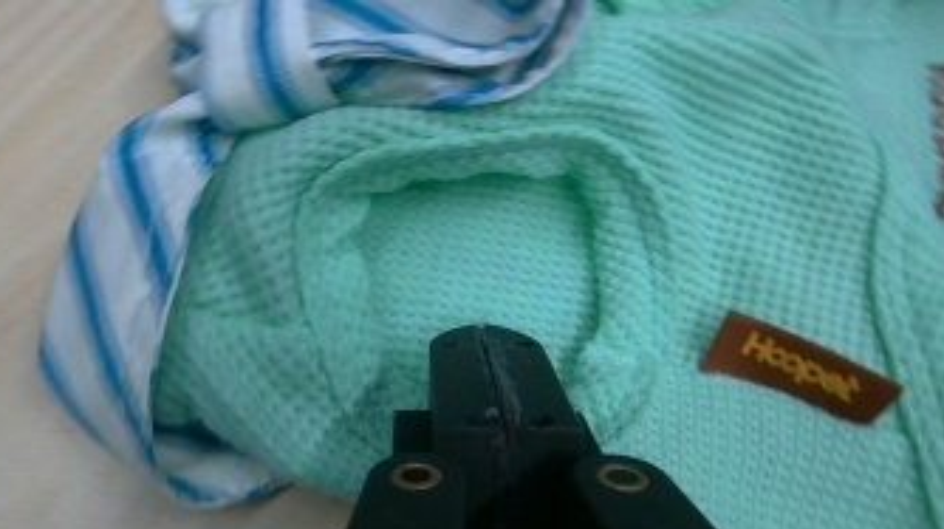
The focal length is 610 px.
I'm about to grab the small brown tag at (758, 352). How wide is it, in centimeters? 1.3 centimeters
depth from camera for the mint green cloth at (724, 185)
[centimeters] 15.2 centimeters
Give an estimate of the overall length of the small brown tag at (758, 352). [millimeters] 44 millimeters
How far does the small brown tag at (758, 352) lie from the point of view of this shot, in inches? 5.8 inches
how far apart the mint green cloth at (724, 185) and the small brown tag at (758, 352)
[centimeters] 4.2 centimeters
